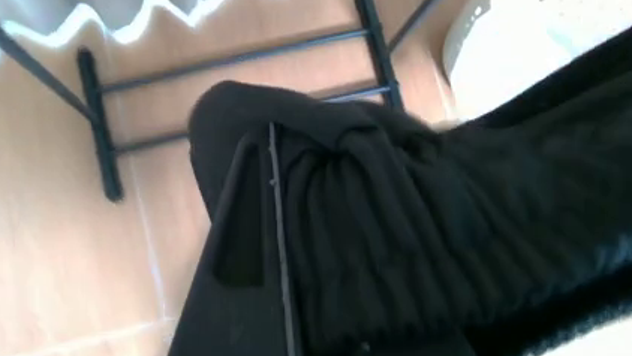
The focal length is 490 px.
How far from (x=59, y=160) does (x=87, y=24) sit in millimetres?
370

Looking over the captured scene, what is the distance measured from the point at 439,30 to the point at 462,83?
1.170 feet

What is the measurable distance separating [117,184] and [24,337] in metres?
0.418

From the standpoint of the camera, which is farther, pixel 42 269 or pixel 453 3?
pixel 453 3

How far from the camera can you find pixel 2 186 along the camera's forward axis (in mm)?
1137

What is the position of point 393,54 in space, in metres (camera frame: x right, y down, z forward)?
(0.200, -0.331, 1.335)

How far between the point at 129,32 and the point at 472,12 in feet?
2.768

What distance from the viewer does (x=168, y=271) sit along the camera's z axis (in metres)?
1.174

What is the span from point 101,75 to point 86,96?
7.7cm

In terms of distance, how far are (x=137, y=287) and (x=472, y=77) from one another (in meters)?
0.895

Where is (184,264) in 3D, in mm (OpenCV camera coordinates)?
(-322, 209, 1182)

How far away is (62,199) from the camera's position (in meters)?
1.156

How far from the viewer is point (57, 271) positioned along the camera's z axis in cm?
113.0

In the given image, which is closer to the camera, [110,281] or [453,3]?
[110,281]

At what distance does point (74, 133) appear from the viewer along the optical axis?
118.3cm

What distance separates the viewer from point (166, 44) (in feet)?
4.104

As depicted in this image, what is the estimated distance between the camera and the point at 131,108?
1.213 m

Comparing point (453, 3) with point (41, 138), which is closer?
point (41, 138)

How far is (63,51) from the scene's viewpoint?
1.201m

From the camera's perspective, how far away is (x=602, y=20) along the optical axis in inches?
49.25

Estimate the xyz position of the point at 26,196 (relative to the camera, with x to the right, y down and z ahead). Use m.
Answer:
(-0.718, 0.047, 1.143)
